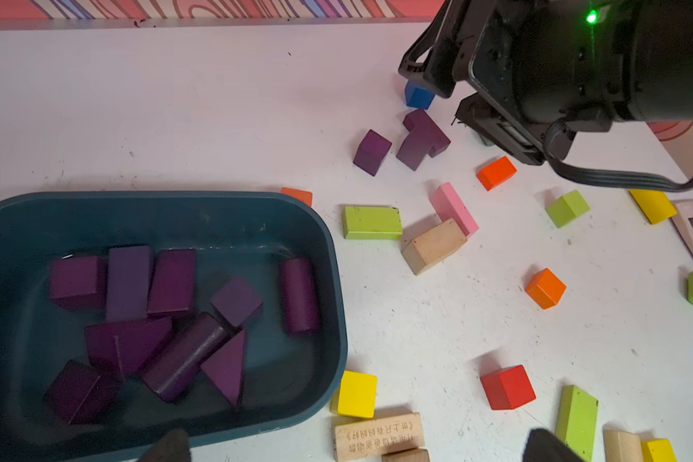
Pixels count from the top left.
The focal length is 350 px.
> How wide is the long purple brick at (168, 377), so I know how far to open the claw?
Measured across, the long purple brick at (168, 377) comes to 2.7 centimeters.
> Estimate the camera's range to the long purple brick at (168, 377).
The long purple brick at (168, 377) is at a depth of 24.0 centimeters.
